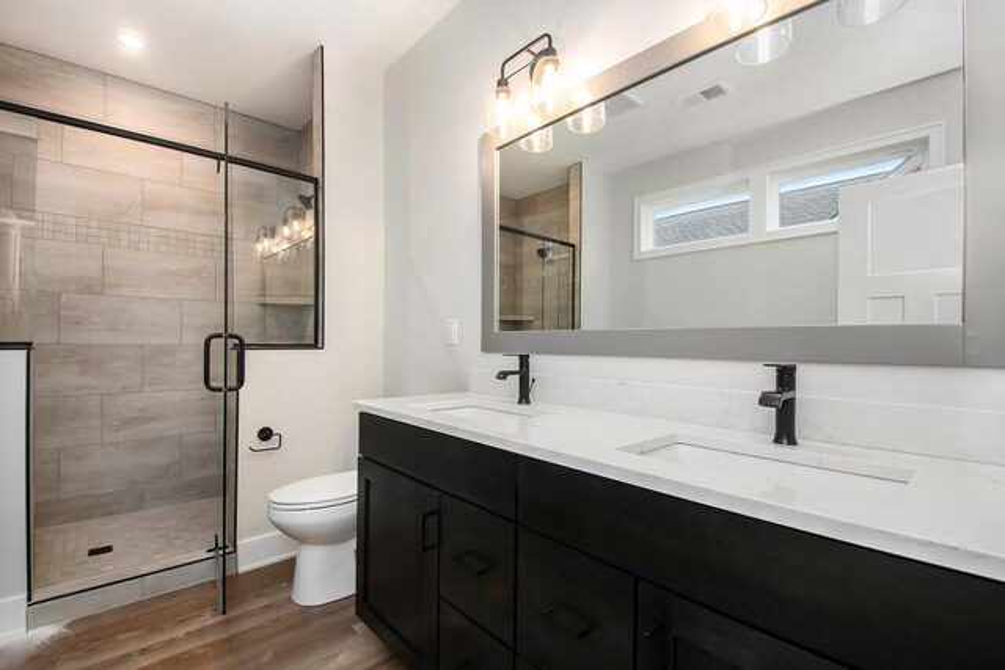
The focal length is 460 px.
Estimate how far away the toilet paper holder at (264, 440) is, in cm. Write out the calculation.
Endpoints: (248, 446), (282, 446)
Real span ≈ 16.8 cm
Span in pixels = 282 - 248 = 34 px
Distance = focal length * real span / span in pixels = 460 * 16.8 / 34 = 227.3 cm
